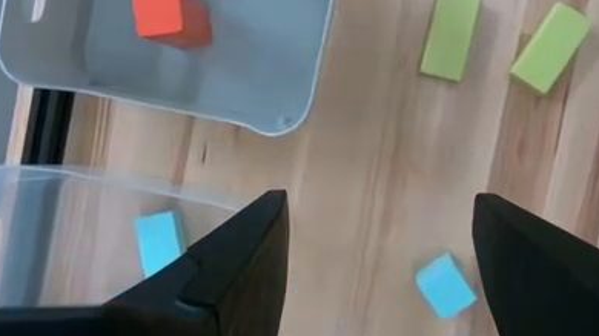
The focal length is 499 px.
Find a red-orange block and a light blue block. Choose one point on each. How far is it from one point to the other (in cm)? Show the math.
Red-orange block: at (168, 14), depth ≈ 30.6 cm
Light blue block: at (157, 241), depth ≈ 35.2 cm
Gap in the image plane ≈ 15.2 cm
Depth gap = 35.2 − 30.6 = 4.6 cm
Straight-line distance = √(gap in the image plane² + depth gap²) = √(15.2² + 4.6²) = 15.9 cm
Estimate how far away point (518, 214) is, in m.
0.094
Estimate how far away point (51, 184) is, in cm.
36.7
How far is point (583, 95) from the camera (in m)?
0.355
